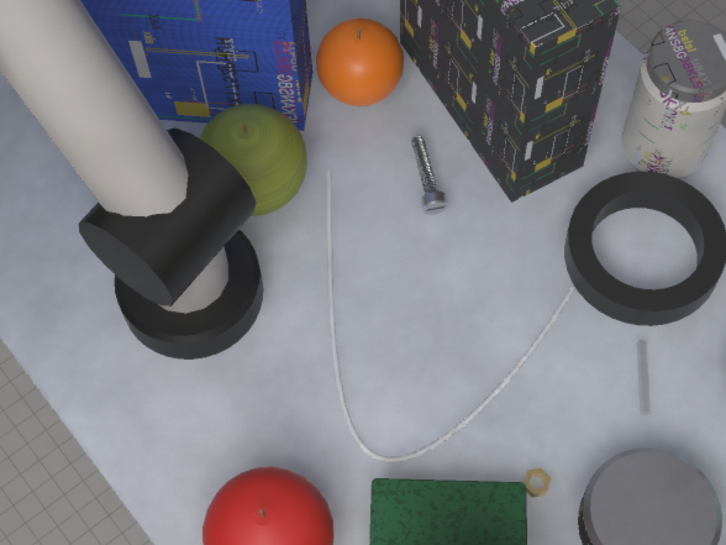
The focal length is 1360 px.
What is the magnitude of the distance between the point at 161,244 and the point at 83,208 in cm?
20.0

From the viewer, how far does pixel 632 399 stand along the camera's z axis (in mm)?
909

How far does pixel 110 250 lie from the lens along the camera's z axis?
82.9 centimetres

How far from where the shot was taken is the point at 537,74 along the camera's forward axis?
0.838 meters

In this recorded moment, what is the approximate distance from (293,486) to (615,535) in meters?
0.199

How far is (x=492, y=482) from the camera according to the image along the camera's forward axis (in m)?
0.850

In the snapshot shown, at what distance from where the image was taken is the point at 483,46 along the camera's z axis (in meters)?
0.884

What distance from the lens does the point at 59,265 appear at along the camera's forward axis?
964 mm

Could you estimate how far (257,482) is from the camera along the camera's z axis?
81.8 cm

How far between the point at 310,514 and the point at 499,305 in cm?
21.8

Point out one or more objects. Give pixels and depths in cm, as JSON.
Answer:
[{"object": "jar", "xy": [679, 98], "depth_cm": 89.2}]

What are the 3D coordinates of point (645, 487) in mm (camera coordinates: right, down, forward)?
(175, 133, 846)

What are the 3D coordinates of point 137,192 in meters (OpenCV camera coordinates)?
(-0.132, -0.047, 0.793)

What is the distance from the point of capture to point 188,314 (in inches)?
35.67
